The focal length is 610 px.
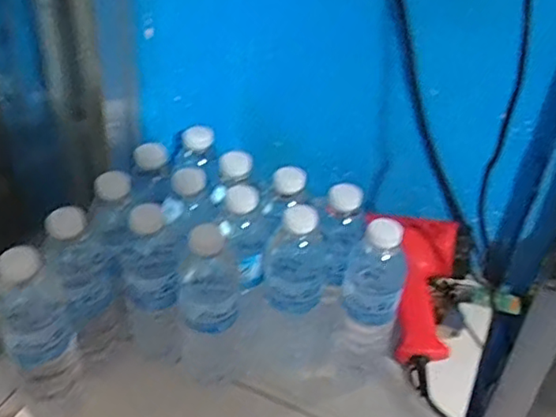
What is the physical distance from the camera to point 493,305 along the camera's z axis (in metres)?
0.773

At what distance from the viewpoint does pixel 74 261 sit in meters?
0.592

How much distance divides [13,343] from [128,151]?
0.746ft

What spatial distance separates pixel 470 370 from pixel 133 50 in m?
0.532

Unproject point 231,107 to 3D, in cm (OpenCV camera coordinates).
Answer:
(-6.3, -13.8, 83.7)

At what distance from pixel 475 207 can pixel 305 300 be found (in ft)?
0.985

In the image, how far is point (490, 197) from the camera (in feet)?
2.559

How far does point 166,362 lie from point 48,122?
1.023 feet

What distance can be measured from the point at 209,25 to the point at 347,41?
179 mm

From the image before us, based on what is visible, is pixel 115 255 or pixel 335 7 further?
pixel 335 7

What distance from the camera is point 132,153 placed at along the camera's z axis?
2.187 feet

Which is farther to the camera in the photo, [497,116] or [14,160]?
[14,160]

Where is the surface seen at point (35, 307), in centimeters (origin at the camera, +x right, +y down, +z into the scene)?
(-21.8, 8.9, 55.5)

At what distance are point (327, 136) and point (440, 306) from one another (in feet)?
0.877

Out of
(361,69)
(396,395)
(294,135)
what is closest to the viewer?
(396,395)

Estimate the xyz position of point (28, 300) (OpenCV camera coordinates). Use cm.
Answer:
(-22.3, 8.2, 55.1)

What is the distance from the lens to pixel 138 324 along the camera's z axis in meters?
0.676

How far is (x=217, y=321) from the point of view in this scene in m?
0.595

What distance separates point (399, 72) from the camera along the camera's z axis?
729 mm

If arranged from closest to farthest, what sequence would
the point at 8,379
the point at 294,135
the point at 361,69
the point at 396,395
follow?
the point at 8,379
the point at 396,395
the point at 361,69
the point at 294,135

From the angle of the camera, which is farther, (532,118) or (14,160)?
(14,160)

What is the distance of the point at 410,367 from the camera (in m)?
0.698

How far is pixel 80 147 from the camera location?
701mm
